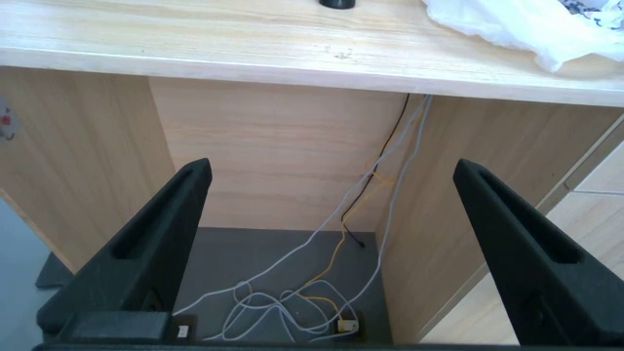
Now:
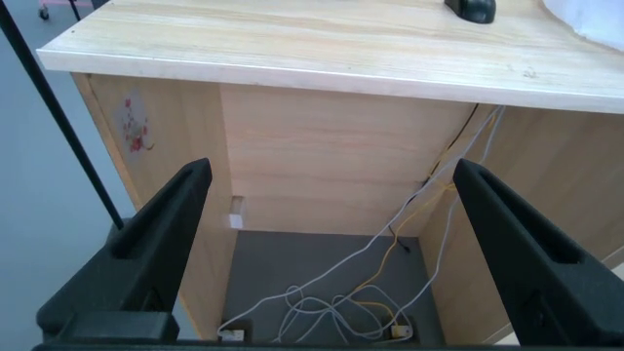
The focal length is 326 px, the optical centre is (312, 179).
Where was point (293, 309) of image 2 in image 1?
[240, 304]
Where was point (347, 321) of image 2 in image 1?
[293, 315]
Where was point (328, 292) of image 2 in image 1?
[275, 287]
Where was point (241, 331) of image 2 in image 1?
[185, 327]
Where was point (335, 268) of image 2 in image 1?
[287, 263]
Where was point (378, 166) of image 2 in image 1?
[320, 160]
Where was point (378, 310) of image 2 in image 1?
[326, 305]
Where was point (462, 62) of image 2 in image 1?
[265, 43]
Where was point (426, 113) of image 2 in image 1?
[358, 106]
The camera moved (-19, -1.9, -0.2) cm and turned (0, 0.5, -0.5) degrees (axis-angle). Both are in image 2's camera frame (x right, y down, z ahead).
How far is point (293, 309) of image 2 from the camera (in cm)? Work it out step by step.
In image 1: (240, 304)
Lens distortion: small
Without the rotation = (240, 304) rotated by (0, -0.5, 0.5) degrees = (236, 304)
Disparity in x = 236 - 293 = -57 px
Pixels from centre = 236 - 312 = -76 px
Depth = (focal length · move right - pixels from centre · move ahead) / disparity = (326 · (-19) - (-76) · (-0.2)) / (-57) = (-6194 - 15.2) / (-57) = -6209.2 / (-57) = 108.9 cm
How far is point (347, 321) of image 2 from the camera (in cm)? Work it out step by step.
In image 1: (293, 315)
Lens distortion: small
Without the rotation = (293, 315) rotated by (0, -0.5, 0.5) degrees = (289, 315)
Disparity in x = 289 - 347 = -58 px
Pixels from centre = 289 - 312 = -23 px
Depth = (focal length · move right - pixels from centre · move ahead) / disparity = (326 · (-19) - (-23) · (-0.2)) / (-58) = (-6194 - 4.6) / (-58) = -6198.6 / (-58) = 106.9 cm
